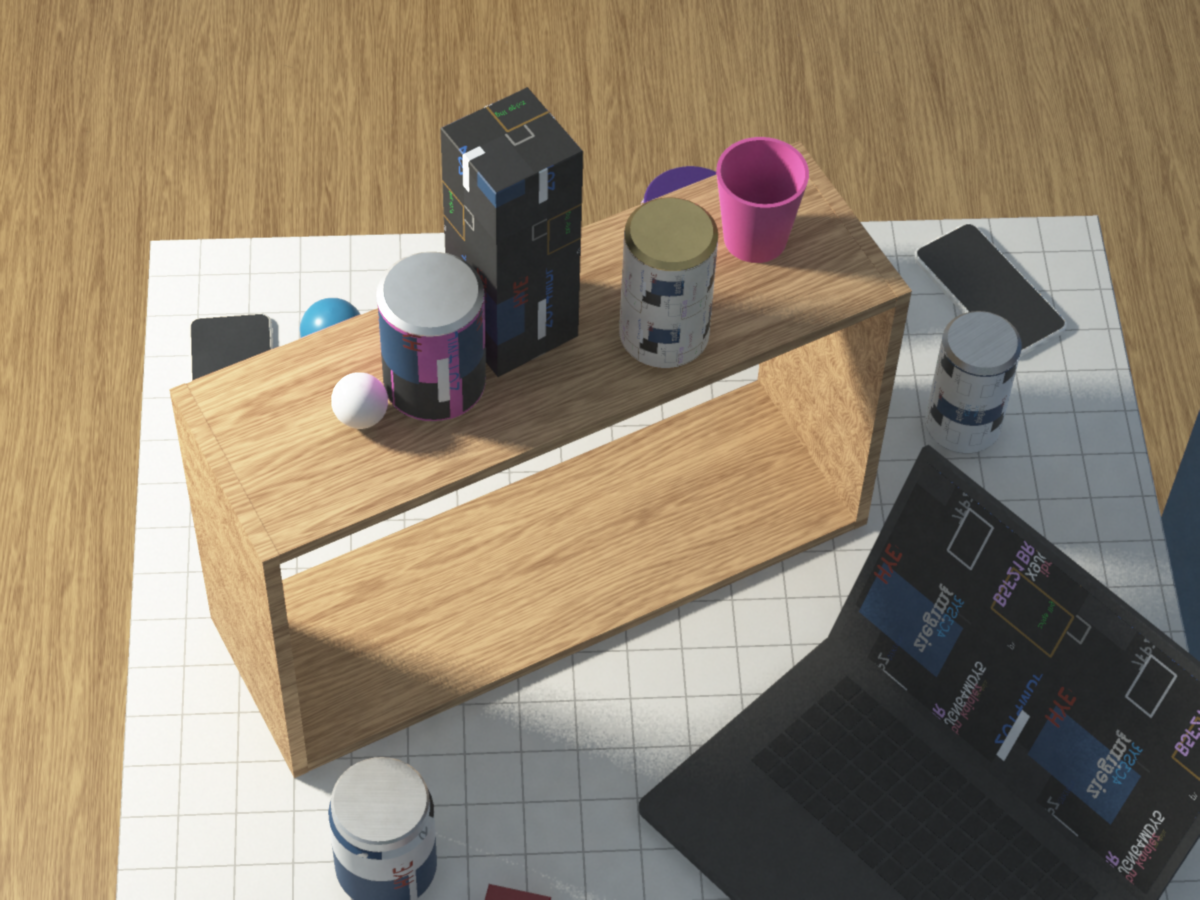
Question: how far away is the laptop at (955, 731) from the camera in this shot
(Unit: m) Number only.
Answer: 2.13

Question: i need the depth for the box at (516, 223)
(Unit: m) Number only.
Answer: 1.82

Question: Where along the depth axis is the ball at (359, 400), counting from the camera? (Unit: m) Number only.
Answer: 1.89

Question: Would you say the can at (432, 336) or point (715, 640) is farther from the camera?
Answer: point (715, 640)

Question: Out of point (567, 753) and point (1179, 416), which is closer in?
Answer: point (567, 753)

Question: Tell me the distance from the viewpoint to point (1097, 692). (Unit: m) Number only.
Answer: 2.02

